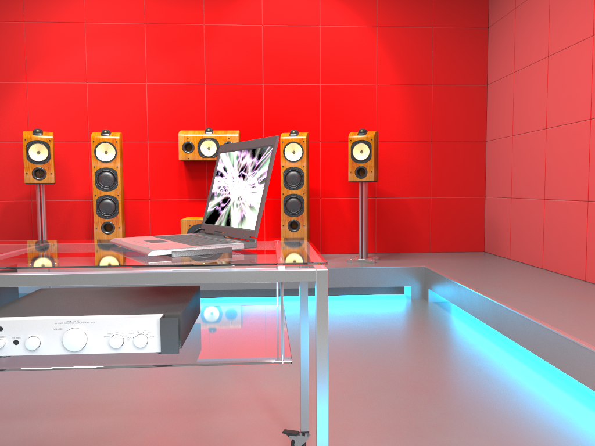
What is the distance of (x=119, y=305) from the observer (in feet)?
3.96

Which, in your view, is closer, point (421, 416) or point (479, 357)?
point (421, 416)

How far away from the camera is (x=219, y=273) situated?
1.05 m

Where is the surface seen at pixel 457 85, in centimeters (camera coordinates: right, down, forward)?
(143, -123, 459)

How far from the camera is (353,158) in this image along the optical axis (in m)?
4.05

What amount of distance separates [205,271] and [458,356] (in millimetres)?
1903

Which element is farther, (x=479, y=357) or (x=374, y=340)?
(x=374, y=340)

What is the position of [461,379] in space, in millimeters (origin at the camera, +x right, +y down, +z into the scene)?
(718, 687, 2262)

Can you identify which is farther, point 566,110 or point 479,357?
point 566,110

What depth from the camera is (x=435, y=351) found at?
266cm

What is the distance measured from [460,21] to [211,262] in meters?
4.27

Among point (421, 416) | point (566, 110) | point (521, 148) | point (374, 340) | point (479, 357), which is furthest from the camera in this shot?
point (521, 148)

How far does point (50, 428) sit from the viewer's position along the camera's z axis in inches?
71.8

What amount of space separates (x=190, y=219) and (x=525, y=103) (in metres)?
2.71

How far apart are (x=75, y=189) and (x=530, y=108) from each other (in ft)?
12.3

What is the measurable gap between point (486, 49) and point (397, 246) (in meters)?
1.92

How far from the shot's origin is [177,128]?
4.46 metres

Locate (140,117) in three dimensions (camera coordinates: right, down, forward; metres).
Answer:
(-1.35, -0.91, 4.44)

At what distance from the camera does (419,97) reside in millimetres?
4571

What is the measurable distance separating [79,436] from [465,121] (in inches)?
157

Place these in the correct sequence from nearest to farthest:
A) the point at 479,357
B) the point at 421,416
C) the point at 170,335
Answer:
the point at 170,335
the point at 421,416
the point at 479,357

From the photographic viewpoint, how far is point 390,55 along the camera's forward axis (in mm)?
4533

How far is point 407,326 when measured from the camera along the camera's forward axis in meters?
3.12
